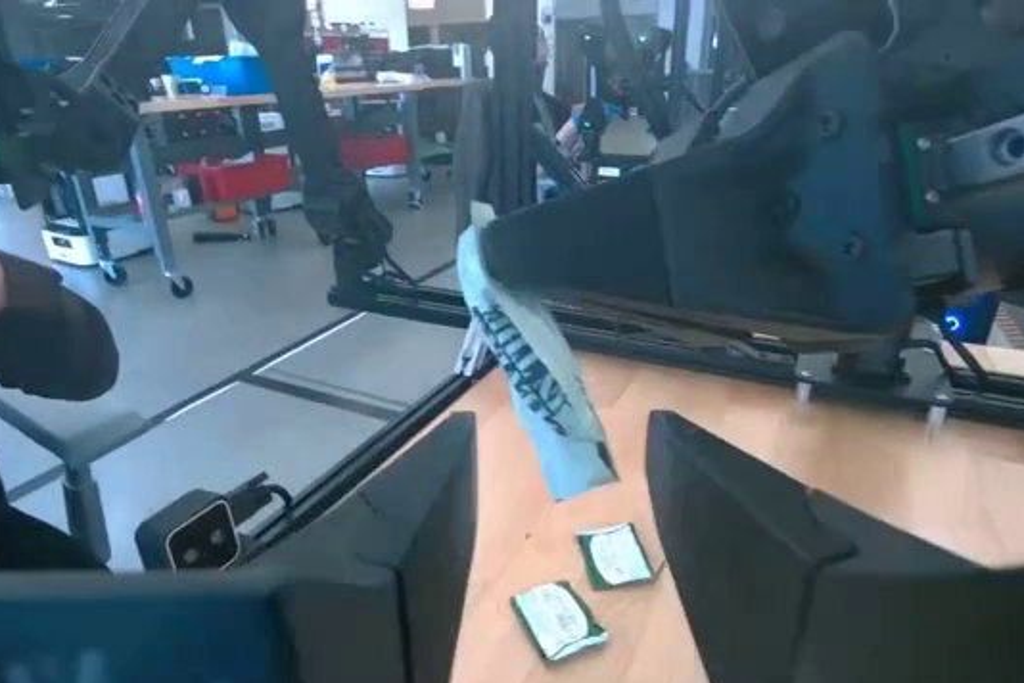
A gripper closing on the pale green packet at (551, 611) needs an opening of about 3.7 cm.
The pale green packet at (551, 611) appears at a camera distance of 35.4 cm.
